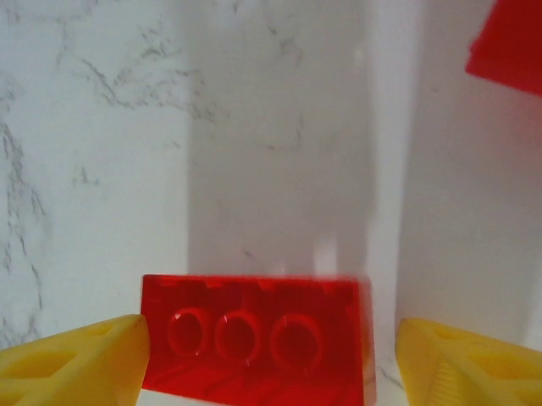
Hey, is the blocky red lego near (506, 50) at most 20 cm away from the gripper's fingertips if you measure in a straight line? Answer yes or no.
Yes.
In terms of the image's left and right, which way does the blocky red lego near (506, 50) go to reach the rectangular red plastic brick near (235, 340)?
left
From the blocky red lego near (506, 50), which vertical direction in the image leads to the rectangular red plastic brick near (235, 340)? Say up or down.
down
